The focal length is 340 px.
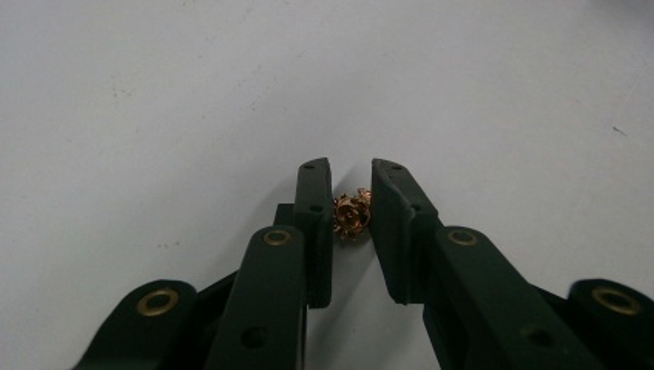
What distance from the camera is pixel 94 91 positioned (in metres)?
0.124

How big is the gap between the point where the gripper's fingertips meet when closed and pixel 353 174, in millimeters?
11

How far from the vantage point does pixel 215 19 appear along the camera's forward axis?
14.1cm

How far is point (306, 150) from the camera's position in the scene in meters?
0.121

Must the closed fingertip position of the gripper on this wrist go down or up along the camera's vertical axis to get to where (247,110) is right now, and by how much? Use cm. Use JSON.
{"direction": "up", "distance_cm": 3.6}

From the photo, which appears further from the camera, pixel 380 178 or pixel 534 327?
pixel 380 178

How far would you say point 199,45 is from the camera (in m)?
0.135

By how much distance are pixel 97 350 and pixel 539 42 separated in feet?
0.618

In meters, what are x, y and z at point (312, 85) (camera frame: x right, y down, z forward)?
(-0.006, -0.039, 0.132)

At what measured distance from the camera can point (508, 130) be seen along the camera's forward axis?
131 millimetres

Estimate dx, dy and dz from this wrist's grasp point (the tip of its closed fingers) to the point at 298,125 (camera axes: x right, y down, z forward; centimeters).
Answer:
(-2.0, -3.0, 1.1)

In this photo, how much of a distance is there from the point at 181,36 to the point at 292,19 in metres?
0.047

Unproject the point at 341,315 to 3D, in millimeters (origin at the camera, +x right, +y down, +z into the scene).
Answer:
(4, 39, 101)

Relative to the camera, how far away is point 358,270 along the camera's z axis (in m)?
0.105

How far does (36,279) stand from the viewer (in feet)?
0.324

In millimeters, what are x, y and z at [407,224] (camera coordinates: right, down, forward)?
(19, 9, 79)

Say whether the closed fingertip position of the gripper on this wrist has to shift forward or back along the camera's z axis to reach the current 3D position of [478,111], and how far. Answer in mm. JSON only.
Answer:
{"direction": "forward", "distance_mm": 20}

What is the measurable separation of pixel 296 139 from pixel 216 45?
0.054 metres

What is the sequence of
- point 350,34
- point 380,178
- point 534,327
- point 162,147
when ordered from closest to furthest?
1. point 534,327
2. point 380,178
3. point 162,147
4. point 350,34

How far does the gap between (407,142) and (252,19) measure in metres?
0.085

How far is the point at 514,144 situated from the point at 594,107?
0.145 feet

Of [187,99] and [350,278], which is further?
[187,99]

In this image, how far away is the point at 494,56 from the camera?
145 millimetres

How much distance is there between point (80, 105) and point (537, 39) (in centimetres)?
19.2

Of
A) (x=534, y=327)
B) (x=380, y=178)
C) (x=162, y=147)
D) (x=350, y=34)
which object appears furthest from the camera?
(x=350, y=34)

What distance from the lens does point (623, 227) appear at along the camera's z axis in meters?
0.119
